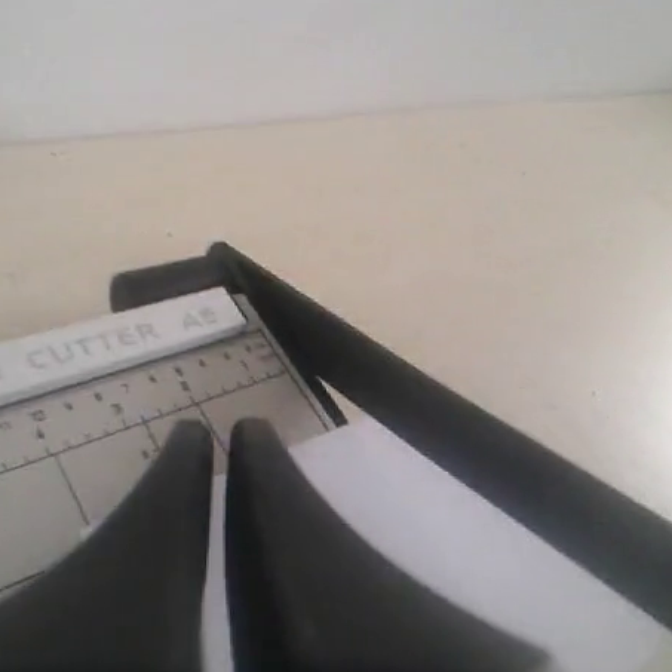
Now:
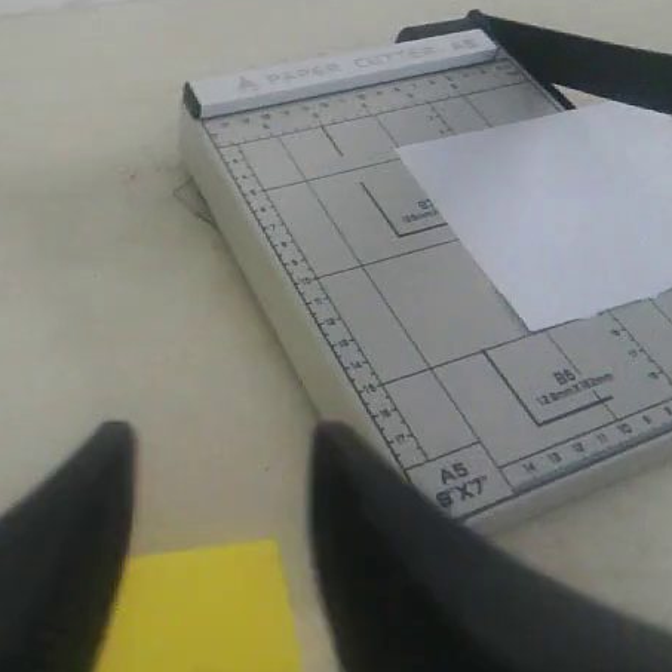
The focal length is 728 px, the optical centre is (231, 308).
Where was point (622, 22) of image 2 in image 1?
[394, 235]
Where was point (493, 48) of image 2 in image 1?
[240, 321]
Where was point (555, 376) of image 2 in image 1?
out of view
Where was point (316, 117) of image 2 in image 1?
out of view
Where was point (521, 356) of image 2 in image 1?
out of view
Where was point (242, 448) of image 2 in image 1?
out of view
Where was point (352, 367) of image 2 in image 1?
out of view
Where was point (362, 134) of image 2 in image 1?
[29, 499]
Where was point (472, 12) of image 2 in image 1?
[217, 245]
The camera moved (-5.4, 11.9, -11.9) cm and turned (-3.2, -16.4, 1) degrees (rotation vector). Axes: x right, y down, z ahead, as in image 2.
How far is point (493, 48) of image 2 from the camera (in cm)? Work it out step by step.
Same point in image 1: (240, 321)
Lens distortion: small
Without the rotation = (240, 321) rotated by (3.2, 16.4, -1) degrees = (455, 278)
Disparity in y = 278 - 48 = 230 px
Pixels from centre = 278 - 308 = -30 px
Depth = (focal length × move down - pixels from centre × move ahead) / disparity = (728 × 11.9 - (-30) × (-11.9)) / 230 = (8663.2 - 357) / 230 = 8306.2 / 230 = 36.1 cm
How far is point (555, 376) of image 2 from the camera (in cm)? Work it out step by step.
Same point in image 1: out of view, so can't triangulate
Estimated depth ≈ 25.8 cm
